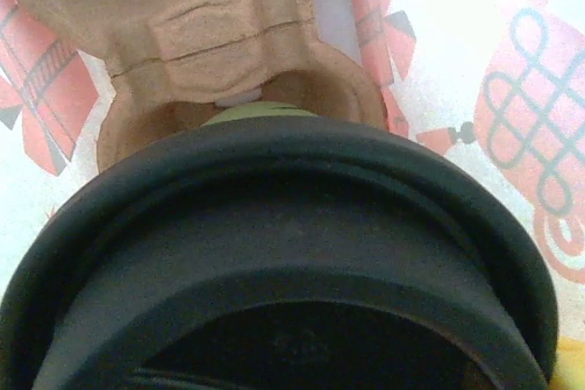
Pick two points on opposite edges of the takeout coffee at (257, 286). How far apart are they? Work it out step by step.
Physical size ≈ 7.7 cm
Edges: (8, 286), (553, 286)
Apparent size = 553 - 8 = 545 px
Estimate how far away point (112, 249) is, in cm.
6.2
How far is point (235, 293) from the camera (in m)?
0.05
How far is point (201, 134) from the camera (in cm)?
6.0
